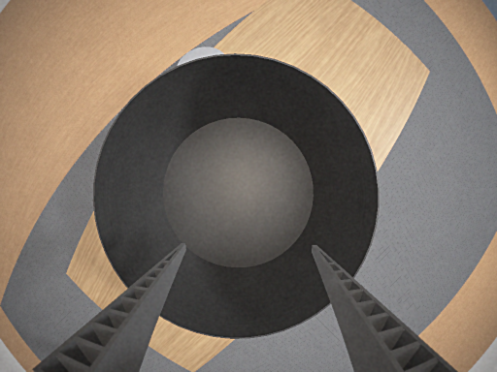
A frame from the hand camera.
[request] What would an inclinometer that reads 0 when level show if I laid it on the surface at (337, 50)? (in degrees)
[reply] 0
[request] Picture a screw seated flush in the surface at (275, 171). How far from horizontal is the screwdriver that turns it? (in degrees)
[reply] 90
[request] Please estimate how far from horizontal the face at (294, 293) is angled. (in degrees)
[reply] 83
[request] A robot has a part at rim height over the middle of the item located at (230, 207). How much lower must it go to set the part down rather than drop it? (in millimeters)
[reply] 111
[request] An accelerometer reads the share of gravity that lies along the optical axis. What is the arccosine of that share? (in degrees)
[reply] 2
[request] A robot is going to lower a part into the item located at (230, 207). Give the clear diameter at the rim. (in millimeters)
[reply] 235
